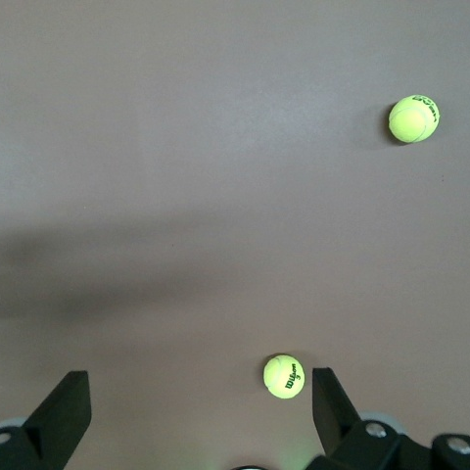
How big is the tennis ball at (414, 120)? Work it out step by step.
Actual size ≈ 6.4 cm
Edges: (414, 95), (414, 141)
Apparent size = 141 - 95 = 46 px
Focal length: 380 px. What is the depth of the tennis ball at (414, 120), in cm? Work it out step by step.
Depth = focal length × actual size / apparent size = 380 × 6.4 / 46 = 52.9 cm
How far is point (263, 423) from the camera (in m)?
0.696
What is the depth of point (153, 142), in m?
0.594
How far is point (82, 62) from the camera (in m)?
0.570
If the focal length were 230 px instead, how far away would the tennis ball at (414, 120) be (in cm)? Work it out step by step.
Depth = focal length × actual size / apparent size = 230 × 6.4 / 46 = 32.0 cm
